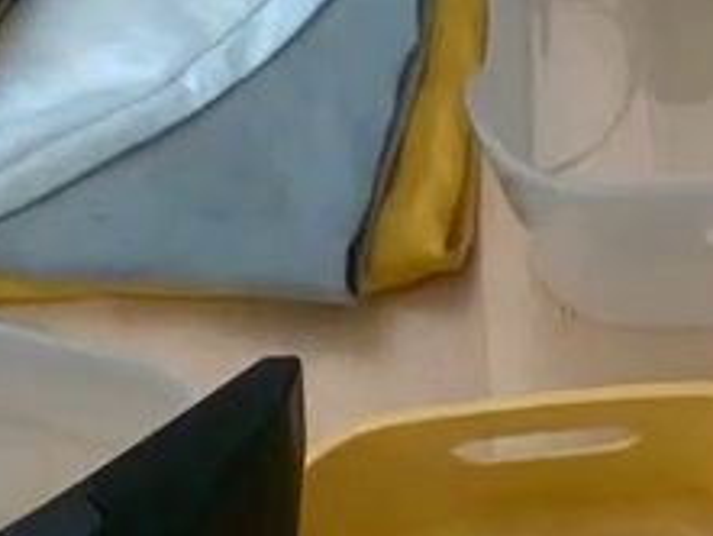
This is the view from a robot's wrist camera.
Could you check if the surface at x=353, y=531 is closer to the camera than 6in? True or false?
false
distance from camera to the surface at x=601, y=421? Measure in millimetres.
approx. 181mm
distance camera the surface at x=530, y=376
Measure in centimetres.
approx. 23.9cm
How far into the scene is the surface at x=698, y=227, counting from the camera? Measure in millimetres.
approx. 188mm
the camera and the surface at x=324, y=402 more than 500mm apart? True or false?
false
